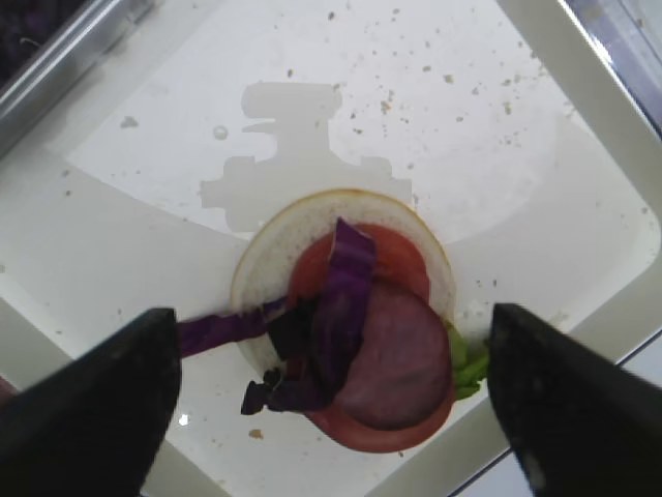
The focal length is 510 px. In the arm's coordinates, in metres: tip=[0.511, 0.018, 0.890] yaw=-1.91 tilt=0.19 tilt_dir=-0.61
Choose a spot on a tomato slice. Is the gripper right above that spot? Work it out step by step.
Tomato slice: pixel (399, 257)
Spot straight below the gripper: (323, 264)
Error right in the image ≈ 0.030 m
Error up in the image ≈ -0.001 m
Image right, in the arm's axes = (cos(yaw), sin(yaw)) = (cos(-1.91), sin(-1.91)) = (-0.333, -0.943)
Image up, in the arm's axes = (-sin(yaw), cos(yaw)) = (0.943, -0.333)
Move = error right × image right + error up × image up = 0.030 × (-0.333, -0.943) + (-0.001) × (0.943, -0.333) = (-0.011, -0.028) m
New position = tip + move = (0.511, 0.018) + (-0.011, -0.028) = (0.500, -0.010) m
Distance to move = √((-0.011)² + (-0.028)²) = 0.030 m
Lined up (within 0.02 m)? 0.030 ≥ 0.02, so no
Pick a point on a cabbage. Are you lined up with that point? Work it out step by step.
Cabbage: pixel (321, 346)
Spot straight below the gripper: (323, 264)
Error right in the image ≈ -0.002 m
Error up in the image ≈ -0.027 m
Image right, in the arm's axes = (cos(yaw), sin(yaw)) = (cos(-1.91), sin(-1.91)) = (-0.333, -0.943)
Image up, in the arm's axes = (-sin(yaw), cos(yaw)) = (0.943, -0.333)
Move = error right × image right + error up × image up = -0.002 × (-0.333, -0.943) + (-0.027) × (0.943, -0.333) = (-0.025, 0.011) m
New position = tip + move = (0.511, 0.018) + (-0.025, 0.011) = (0.486, 0.029) m
Distance to move = √((-0.025)² + 0.011²) = 0.027 m
Lined up (within 0.02 m)? 0.027 ≥ 0.02, so no
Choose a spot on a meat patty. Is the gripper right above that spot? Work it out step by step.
Meat patty: pixel (398, 357)
Spot straight below the gripper: (323, 264)
Error right in the image ≈ 0.028 m
Error up in the image ≈ -0.036 m
Image right, in the arm's axes = (cos(yaw), sin(yaw)) = (cos(-1.91), sin(-1.91)) = (-0.333, -0.943)
Image up, in the arm's axes = (-sin(yaw), cos(yaw)) = (0.943, -0.333)
Move = error right × image right + error up × image up = 0.028 × (-0.333, -0.943) + (-0.036) × (0.943, -0.333) = (-0.043, -0.014) m
New position = tip + move = (0.511, 0.018) + (-0.043, -0.014) = (0.468, 0.004) m
Distance to move = √((-0.043)² + (-0.014)²) = 0.045 m
Lined up (within 0.02 m)? 0.045 ≥ 0.02, so no
